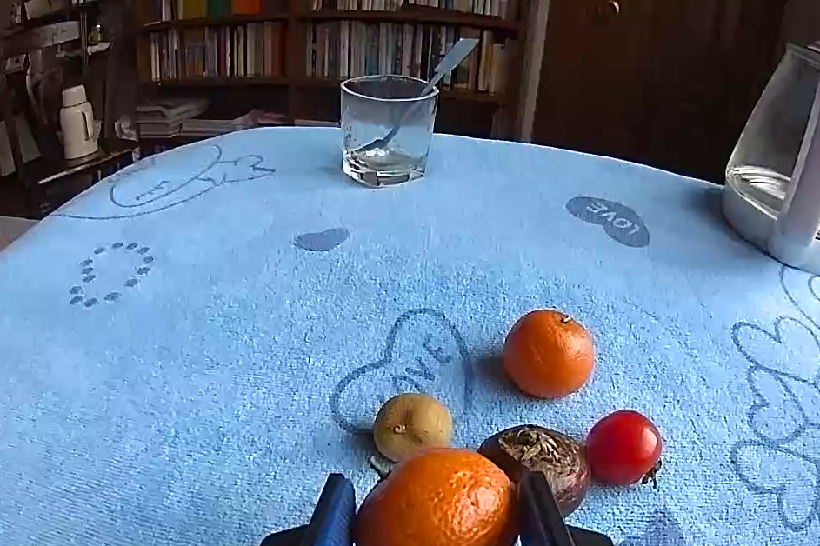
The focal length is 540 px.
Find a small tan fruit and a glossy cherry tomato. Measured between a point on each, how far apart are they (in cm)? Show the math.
Small tan fruit: pixel (410, 422), depth ≈ 18.6 cm
Glossy cherry tomato: pixel (623, 442), depth ≈ 18.7 cm
Gap across the image ≈ 7.9 cm
Depth gap = 18.7 − 18.6 = 0.1 cm
Straight-line distance = √(gap across the image² + depth gap²) = √(7.9² + 0.1²) = 7.9 cm
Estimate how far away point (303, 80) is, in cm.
174.3
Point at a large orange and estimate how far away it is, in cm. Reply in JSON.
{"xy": [434, 528], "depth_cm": 10.5}
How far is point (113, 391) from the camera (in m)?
0.20
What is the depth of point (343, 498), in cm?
11.0
